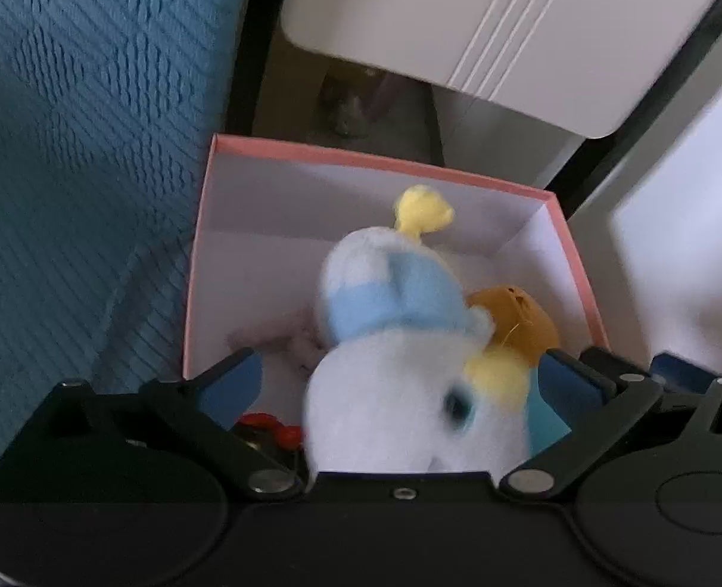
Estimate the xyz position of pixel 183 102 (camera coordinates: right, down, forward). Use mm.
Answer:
(-134, -136, 290)

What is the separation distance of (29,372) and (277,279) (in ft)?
0.757

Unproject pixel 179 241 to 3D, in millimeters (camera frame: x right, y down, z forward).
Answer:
(-162, -43, 374)

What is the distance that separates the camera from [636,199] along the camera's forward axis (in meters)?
0.444

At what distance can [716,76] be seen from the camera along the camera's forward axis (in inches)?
12.49

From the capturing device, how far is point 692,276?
0.369 metres

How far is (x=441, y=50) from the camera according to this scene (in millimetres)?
316

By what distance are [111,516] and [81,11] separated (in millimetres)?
319

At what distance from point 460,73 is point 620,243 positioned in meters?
0.291

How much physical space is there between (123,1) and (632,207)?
54.2cm

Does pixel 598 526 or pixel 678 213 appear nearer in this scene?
pixel 598 526

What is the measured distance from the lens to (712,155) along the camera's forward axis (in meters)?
0.337

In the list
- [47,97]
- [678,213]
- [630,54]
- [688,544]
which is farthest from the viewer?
[678,213]

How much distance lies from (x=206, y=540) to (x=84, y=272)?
0.357 meters

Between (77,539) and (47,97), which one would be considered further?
(47,97)

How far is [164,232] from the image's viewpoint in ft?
1.218

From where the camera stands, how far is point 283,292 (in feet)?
1.216

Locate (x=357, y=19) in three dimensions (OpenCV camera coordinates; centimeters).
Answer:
(-0.6, -20.1, 28.8)

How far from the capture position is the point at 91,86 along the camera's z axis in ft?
0.889

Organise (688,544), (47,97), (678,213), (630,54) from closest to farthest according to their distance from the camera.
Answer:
(688,544) < (47,97) < (630,54) < (678,213)

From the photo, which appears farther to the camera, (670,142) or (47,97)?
(670,142)

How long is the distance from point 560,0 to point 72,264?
0.463 m

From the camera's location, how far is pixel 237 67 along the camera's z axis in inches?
11.66
